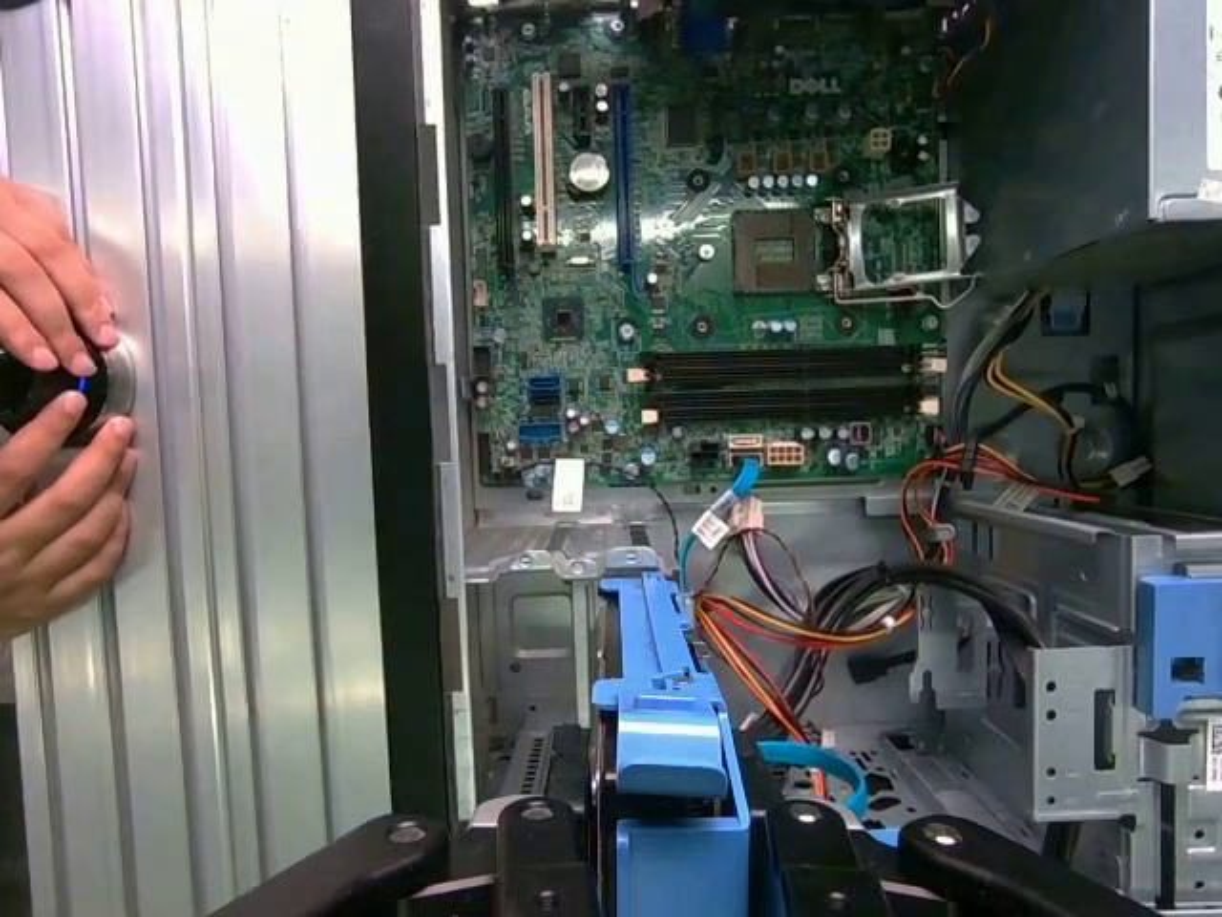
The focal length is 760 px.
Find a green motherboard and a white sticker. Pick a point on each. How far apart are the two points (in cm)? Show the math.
Green motherboard: at (663, 335), depth: about 39.1 cm
White sticker: at (569, 469), depth: about 33.8 cm
Offset across the image: about 8.3 cm
Depth offset = 39.1 - 33.8 = 5.3 cm
Distance = sqrt(offset across the image^2 + depth offset^2) = sqrt(8.3^2 + 5.3^2) = 9.8 cm
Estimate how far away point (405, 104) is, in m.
0.233
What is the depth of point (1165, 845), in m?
0.260
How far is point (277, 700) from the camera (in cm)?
42.4
